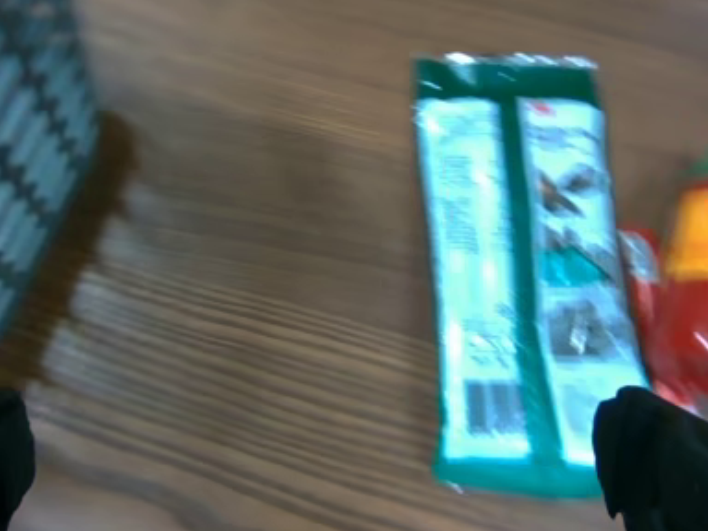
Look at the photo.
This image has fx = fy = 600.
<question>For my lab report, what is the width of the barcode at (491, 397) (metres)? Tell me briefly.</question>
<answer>The width of the barcode at (491, 397) is 0.032 m.</answer>
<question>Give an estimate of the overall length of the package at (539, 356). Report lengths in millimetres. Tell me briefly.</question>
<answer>The overall length of the package at (539, 356) works out to 300 mm.</answer>
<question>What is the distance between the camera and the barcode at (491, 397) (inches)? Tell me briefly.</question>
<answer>The distance from the camera to the barcode at (491, 397) is 13.7 in.</answer>
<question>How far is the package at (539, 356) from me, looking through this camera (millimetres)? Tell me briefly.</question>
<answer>The depth of the package at (539, 356) is 361 mm.</answer>
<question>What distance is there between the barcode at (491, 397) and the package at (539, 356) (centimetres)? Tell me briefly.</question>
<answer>The barcode at (491, 397) and the package at (539, 356) are 4.0 cm apart.</answer>
